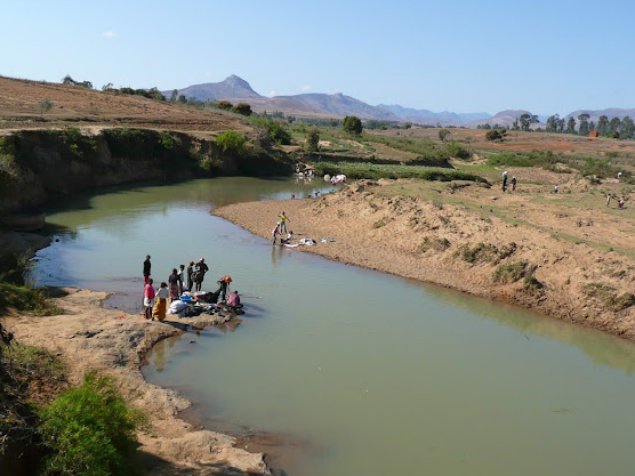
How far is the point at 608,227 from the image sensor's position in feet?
85.8

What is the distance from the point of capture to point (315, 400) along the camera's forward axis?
12.4 metres

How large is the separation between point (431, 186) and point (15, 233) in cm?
2362

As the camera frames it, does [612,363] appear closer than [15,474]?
No

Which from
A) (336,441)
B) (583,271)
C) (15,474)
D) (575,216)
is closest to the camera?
(15,474)

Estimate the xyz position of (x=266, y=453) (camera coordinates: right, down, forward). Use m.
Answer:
(-0.93, 3.93, 10.23)

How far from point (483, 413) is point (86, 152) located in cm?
3326

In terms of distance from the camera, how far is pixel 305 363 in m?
14.1

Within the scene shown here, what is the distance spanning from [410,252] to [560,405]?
42.9 ft

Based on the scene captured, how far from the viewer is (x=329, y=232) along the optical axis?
29792 mm

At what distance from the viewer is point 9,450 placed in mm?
6553

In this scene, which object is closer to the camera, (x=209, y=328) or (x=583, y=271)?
(x=209, y=328)

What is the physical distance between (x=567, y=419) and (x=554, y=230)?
14.3 metres

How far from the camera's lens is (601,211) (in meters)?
29.5

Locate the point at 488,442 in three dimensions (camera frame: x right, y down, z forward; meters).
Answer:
(3.43, 4.11, 11.48)

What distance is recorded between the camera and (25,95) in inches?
2066

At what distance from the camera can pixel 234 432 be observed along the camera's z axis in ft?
35.6

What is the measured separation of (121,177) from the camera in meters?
41.1

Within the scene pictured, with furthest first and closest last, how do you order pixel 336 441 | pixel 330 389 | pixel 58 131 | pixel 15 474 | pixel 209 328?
1. pixel 58 131
2. pixel 209 328
3. pixel 330 389
4. pixel 336 441
5. pixel 15 474

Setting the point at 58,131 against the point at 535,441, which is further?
the point at 58,131

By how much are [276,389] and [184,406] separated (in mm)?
2160

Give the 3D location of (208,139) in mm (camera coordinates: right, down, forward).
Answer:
(-9518, -8544, 49676)

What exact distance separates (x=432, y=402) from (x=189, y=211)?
23658 mm
